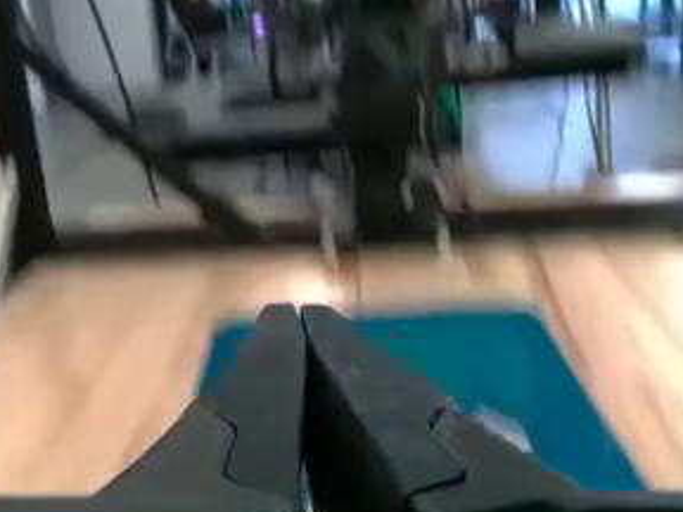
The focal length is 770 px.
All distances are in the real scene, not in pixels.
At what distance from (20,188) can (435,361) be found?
0.487m

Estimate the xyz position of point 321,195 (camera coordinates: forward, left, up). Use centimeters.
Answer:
(83.3, 2.4, 6.6)

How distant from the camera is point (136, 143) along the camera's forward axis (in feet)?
2.411

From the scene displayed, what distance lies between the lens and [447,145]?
762 millimetres

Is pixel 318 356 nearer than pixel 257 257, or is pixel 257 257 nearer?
pixel 318 356

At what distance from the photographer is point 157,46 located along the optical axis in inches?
197.43

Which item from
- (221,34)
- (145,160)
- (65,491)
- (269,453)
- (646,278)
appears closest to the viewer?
(269,453)

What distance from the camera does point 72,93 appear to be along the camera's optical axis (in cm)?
71.7

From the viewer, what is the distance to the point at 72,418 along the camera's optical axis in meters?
0.488

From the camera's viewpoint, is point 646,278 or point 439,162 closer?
point 646,278

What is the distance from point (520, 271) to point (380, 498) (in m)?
0.630

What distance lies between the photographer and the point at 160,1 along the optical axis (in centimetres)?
491.1

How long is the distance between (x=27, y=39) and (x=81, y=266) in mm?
232

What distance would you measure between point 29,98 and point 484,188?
1.614 feet

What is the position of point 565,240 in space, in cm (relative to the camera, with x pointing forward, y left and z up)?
(75.0, -20.5, 1.6)

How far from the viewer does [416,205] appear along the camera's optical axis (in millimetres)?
763

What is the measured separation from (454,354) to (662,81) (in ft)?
16.984

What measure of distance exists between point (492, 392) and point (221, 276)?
0.318 m

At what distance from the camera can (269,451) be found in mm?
65

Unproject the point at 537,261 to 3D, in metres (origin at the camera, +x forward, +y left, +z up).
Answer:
(0.705, -0.168, -0.004)

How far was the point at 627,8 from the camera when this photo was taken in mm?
4996

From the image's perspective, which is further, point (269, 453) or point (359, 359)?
point (359, 359)

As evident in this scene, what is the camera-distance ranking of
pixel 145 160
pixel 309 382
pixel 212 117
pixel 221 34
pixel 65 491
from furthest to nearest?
pixel 221 34 → pixel 212 117 → pixel 145 160 → pixel 65 491 → pixel 309 382
